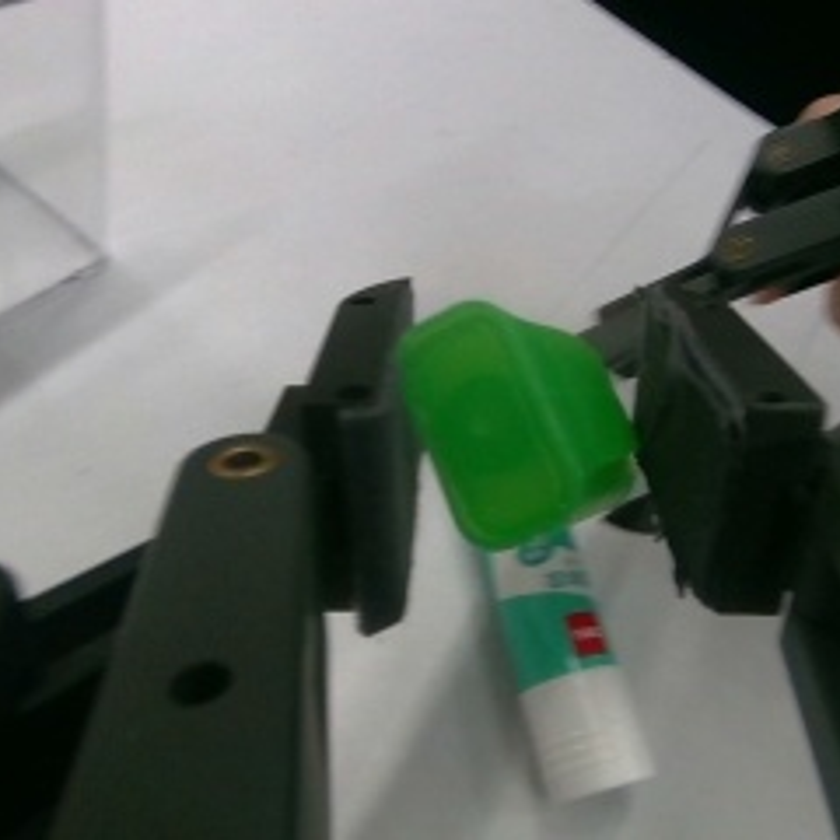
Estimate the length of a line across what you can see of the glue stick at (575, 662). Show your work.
Actual span ≈ 2.2 cm
Edges: (520, 681), (610, 651)
Span in the image = √((610 - 520)² + (681 - 651)²) = 95 px
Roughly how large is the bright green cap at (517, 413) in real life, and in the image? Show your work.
Actual span ≈ 2.7 cm
Edges: (472, 303), (563, 523)
Span in the image = √((563 - 472)² + (523 - 303)²) = 238 px
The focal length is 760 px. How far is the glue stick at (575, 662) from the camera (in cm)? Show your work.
Distance = focal length · actual span / span in the image = 760 · 2.2 / 95 = 17.6 cm
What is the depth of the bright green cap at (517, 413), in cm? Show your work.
Distance = focal length · actual span / span in the image = 760 · 2.7 / 238 = 8.6 cm
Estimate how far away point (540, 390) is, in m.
0.087
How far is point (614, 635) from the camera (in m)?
0.212
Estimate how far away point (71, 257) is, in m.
0.212
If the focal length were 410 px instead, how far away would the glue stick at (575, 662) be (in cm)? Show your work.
Distance = focal length · actual span / span in the image = 410 · 2.2 / 95 = 9.5 cm
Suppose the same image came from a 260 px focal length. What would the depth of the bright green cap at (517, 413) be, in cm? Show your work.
Distance = focal length · actual span / span in the image = 260 · 2.7 / 238 = 2.9 cm
